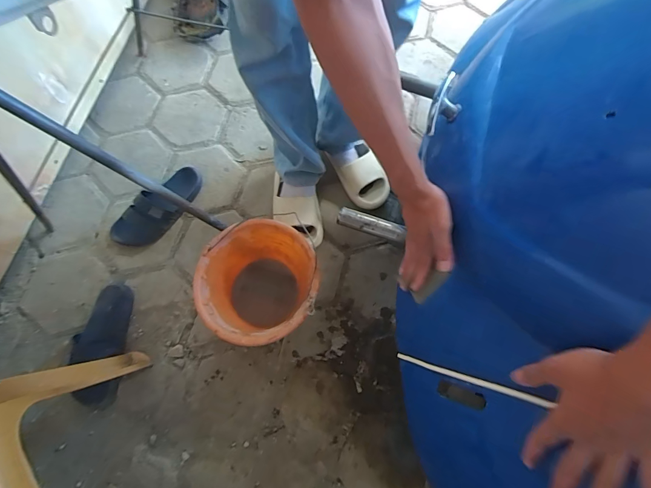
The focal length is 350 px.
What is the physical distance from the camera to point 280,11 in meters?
0.438

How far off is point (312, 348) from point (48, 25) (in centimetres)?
69.4

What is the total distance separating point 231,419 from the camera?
2.414 feet

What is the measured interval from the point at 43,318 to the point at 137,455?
0.363 m

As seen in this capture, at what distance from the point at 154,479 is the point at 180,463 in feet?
0.176

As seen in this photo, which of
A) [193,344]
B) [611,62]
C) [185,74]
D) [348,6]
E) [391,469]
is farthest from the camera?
[185,74]

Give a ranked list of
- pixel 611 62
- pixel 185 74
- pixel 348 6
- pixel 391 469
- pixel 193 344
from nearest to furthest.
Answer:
1. pixel 348 6
2. pixel 611 62
3. pixel 391 469
4. pixel 193 344
5. pixel 185 74

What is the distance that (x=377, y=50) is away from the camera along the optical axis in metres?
0.335

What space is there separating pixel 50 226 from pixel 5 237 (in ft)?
0.279

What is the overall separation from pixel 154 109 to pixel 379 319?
83.2 cm

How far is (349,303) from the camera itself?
825mm

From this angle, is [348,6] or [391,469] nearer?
[348,6]

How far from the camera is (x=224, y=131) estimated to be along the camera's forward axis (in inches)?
37.30

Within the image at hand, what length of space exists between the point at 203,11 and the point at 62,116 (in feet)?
1.687

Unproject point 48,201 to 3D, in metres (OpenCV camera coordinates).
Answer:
(-0.689, -0.107, 0.856)

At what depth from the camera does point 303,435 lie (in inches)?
28.97

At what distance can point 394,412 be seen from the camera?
0.740m

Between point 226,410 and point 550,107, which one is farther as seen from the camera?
point 226,410

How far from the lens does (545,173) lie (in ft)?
1.271

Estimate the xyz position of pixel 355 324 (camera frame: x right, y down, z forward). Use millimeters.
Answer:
(68, 185, 812)

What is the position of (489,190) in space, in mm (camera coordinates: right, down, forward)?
(207, -68, 440)

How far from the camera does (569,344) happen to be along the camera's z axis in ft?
1.087

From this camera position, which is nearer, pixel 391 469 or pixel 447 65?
pixel 391 469
